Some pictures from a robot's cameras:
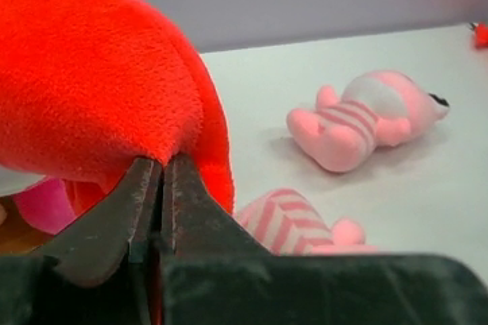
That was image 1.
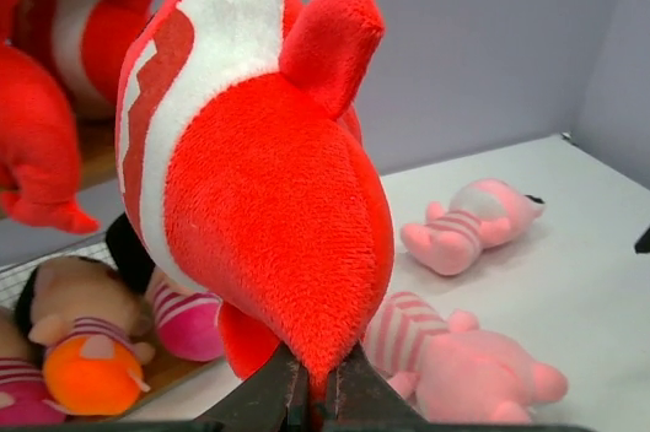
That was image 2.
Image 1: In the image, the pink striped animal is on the right.
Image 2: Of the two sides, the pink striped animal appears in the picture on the right.
